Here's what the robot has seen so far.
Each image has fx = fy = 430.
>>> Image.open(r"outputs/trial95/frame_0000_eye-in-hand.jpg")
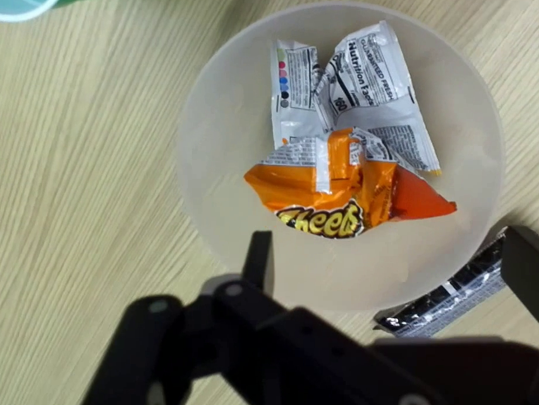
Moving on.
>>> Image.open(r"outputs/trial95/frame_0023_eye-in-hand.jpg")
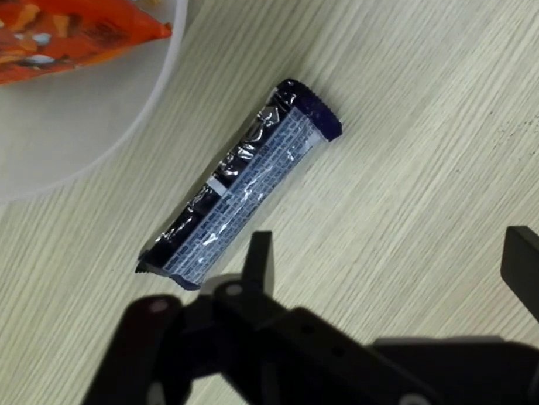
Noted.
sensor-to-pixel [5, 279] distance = 0.306 m
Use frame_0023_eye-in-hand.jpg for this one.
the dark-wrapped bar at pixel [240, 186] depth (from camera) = 0.260 m
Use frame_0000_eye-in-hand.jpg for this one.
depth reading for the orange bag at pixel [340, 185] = 0.255 m
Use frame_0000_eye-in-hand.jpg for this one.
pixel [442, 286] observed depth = 0.345 m
